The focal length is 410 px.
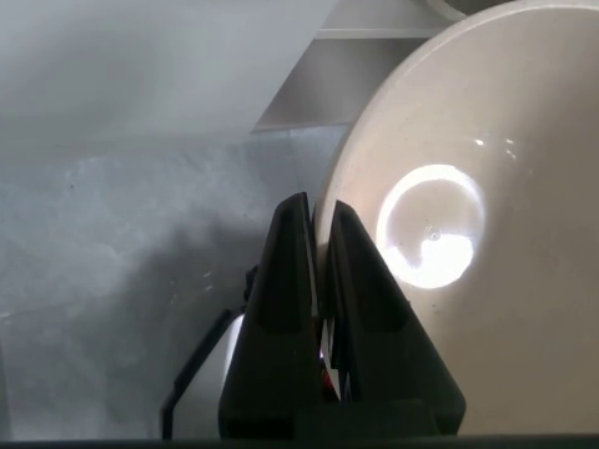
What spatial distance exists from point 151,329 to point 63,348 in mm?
145

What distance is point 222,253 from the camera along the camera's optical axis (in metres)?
0.762

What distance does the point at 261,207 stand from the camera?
2.608 ft

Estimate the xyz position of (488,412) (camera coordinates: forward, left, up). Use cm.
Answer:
(15.2, -7.0, -7.0)

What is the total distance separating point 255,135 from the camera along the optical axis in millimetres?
802

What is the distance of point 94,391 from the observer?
67.3 centimetres

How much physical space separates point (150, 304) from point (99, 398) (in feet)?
0.583

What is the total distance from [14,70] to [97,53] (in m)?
0.071

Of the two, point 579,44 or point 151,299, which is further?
point 151,299

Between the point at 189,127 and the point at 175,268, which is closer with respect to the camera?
the point at 189,127

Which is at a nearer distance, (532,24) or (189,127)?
(532,24)

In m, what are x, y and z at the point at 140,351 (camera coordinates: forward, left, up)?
(0.701, 0.283, -0.224)

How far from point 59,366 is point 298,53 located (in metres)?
0.630

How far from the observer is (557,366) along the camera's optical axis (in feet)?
0.515

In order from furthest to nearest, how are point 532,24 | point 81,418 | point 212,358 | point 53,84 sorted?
1. point 81,418
2. point 212,358
3. point 53,84
4. point 532,24

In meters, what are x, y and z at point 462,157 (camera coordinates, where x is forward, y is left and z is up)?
(0.166, -0.065, 0.027)

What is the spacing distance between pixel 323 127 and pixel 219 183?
0.828ft

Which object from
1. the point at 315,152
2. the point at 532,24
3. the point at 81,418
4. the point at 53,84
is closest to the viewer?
the point at 532,24

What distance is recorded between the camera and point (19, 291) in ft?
2.120

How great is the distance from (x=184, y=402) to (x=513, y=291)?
46.7cm

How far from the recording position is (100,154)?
59.8 cm

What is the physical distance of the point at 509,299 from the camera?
17.0 cm

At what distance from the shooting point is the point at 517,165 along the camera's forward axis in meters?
0.166
